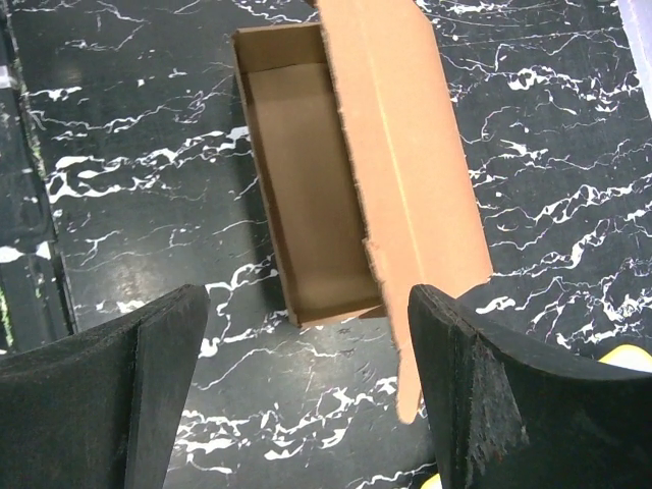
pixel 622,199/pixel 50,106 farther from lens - Pixel 622,199.
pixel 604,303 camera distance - 0.471 m.
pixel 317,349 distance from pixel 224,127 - 0.234 m.
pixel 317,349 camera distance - 0.389 m.
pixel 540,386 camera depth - 0.066 m.
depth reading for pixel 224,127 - 0.390 m.
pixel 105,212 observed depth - 0.358 m.
